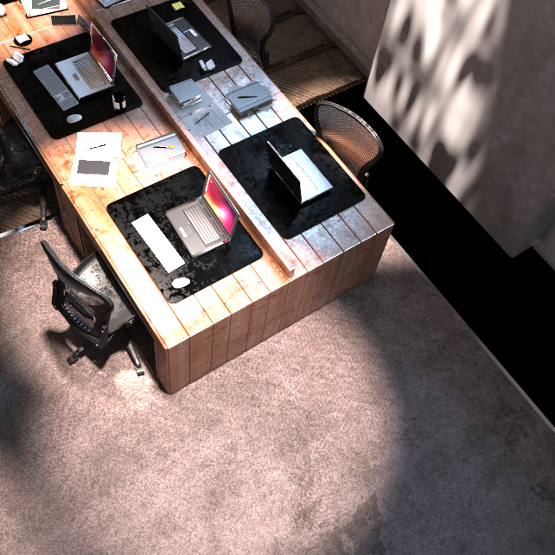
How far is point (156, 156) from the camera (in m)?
5.150
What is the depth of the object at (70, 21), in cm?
576.0
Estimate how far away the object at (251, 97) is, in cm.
558.8
